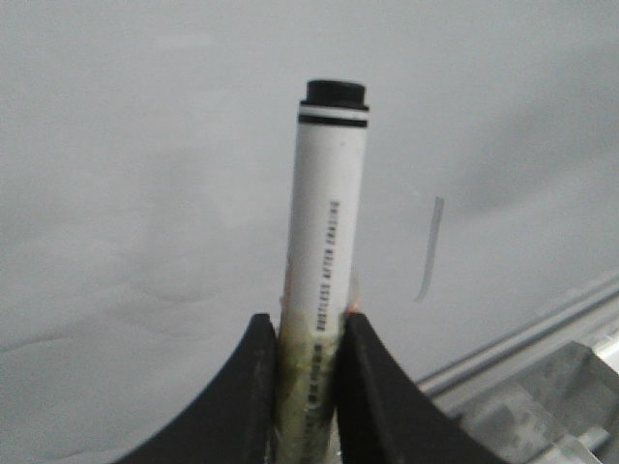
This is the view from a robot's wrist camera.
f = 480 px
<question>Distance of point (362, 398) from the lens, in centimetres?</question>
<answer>Around 7.9 centimetres.</answer>
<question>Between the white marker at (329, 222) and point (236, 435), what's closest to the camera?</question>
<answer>Point (236, 435) is nearer the lens.</answer>
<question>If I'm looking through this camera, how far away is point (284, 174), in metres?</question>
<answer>Maybe 0.186 metres.</answer>
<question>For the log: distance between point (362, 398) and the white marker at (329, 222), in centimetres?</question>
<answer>Estimated: 3.3 centimetres.</answer>
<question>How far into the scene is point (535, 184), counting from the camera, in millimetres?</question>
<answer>About 282 millimetres from the camera.</answer>
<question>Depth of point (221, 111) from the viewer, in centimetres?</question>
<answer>Looks like 16.0 centimetres.</answer>
